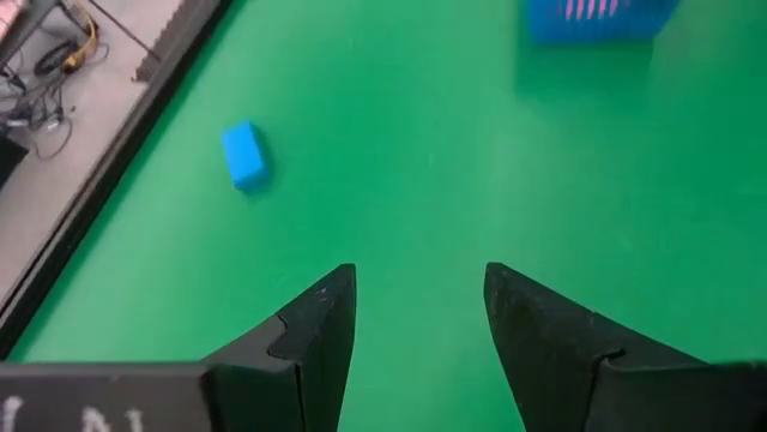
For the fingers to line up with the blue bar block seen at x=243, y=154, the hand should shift 13.4cm left.
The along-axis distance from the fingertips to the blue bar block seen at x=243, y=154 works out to 23.7cm.
